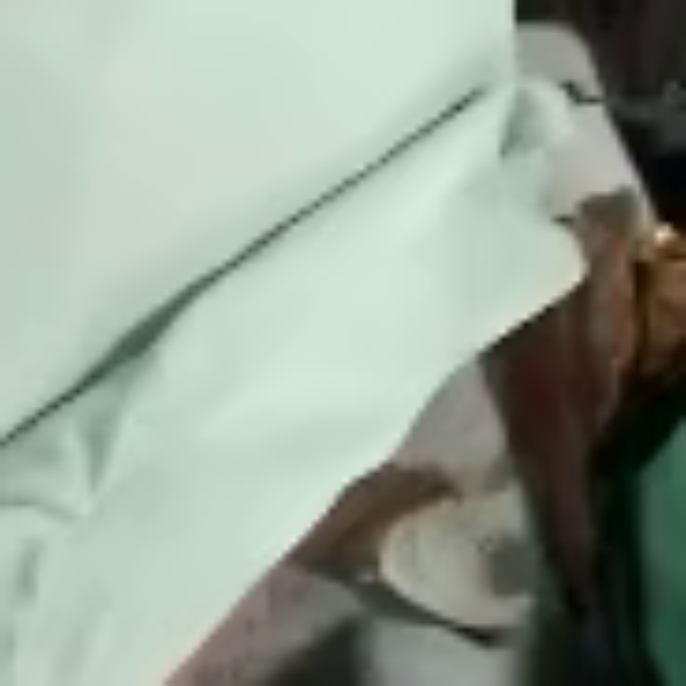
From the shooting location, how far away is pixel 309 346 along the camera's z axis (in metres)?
0.574

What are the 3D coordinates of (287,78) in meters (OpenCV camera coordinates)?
(-0.016, -0.077, 0.525)

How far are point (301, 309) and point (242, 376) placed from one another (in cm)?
4.2

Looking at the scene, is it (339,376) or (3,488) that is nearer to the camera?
(3,488)

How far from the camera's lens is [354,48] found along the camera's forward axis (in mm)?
563

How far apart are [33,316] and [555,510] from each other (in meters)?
0.543

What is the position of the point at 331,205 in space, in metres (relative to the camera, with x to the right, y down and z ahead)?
(-0.003, -0.044, 0.577)

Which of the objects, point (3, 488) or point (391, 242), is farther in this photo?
point (391, 242)

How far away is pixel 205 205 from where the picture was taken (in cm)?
49.3

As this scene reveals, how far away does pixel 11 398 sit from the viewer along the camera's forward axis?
1.388 feet

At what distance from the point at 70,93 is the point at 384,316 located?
23.1cm

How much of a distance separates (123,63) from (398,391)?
0.243 meters

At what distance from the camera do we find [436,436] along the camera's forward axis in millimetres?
745

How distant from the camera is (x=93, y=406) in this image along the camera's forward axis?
0.453 metres

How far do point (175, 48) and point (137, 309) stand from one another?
0.068 meters

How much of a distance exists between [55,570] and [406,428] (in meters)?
0.240

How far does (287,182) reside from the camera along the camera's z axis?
540mm

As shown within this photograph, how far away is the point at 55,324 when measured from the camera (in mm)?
434

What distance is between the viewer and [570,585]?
1.009m

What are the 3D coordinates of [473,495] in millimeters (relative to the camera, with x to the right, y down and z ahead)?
(58, 68, 792)
